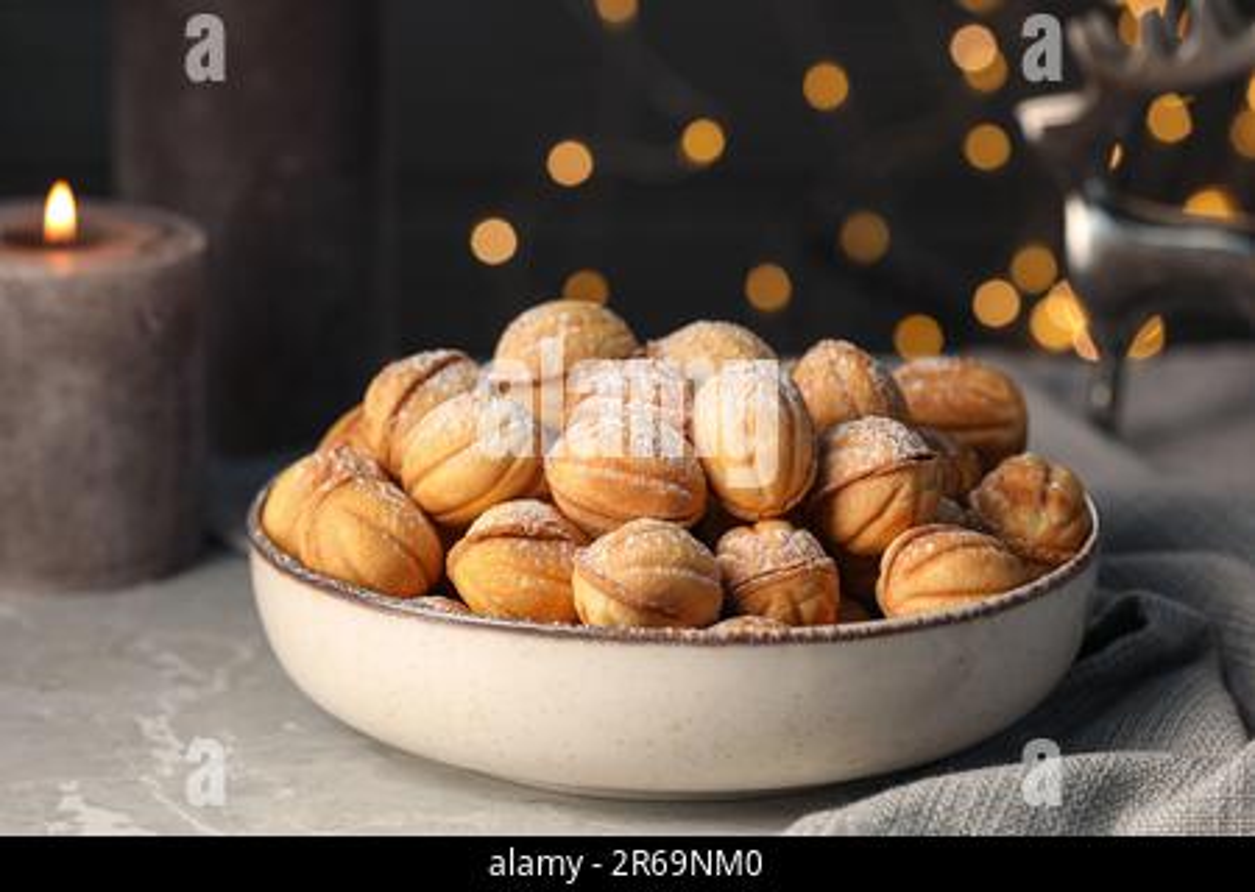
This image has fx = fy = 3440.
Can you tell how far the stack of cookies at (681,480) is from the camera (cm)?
85.8 centimetres
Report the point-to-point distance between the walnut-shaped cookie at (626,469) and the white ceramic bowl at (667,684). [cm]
5.8 centimetres
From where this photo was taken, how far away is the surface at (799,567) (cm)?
84.6 centimetres
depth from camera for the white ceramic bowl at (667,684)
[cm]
83.1 centimetres
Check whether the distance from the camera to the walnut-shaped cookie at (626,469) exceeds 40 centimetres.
yes
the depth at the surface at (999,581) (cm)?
86.4 centimetres
